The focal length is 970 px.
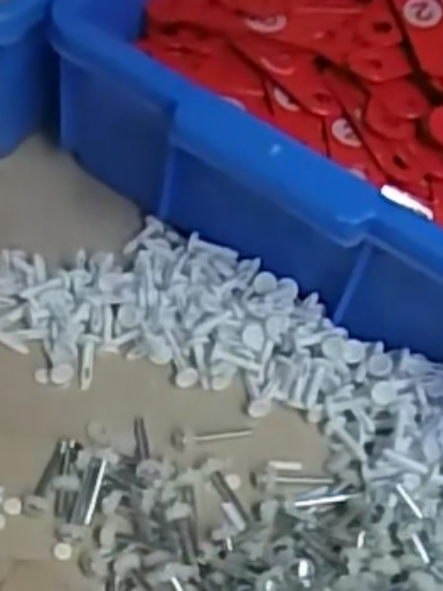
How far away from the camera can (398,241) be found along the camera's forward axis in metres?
0.382

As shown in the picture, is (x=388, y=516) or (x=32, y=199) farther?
(x=32, y=199)

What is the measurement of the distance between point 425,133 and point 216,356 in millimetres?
133

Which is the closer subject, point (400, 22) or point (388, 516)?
point (388, 516)

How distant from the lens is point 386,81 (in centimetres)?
45.1

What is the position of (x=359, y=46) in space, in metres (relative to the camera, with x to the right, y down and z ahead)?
(0.063, -0.114, 0.459)

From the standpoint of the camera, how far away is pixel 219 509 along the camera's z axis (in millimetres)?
401

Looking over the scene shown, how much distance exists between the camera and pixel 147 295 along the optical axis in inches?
17.49

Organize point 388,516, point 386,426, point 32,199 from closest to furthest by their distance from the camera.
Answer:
point 388,516 → point 386,426 → point 32,199

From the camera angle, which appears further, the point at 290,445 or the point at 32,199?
the point at 32,199

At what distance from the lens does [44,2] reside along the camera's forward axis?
417mm

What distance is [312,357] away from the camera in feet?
1.432

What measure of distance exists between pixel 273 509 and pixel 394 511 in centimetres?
5.0

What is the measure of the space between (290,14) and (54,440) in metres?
0.229

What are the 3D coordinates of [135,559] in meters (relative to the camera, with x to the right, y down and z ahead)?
(-0.034, 0.105, 0.375)

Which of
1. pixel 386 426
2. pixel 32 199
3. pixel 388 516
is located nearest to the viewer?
pixel 388 516

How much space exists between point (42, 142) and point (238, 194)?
0.130m

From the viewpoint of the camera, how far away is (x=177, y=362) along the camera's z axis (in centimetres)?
43.7

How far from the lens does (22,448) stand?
399mm

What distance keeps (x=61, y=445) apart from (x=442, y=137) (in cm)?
21.1

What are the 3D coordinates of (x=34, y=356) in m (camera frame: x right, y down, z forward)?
(-0.084, 0.027, 0.430)

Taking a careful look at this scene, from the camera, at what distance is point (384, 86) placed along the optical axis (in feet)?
1.475
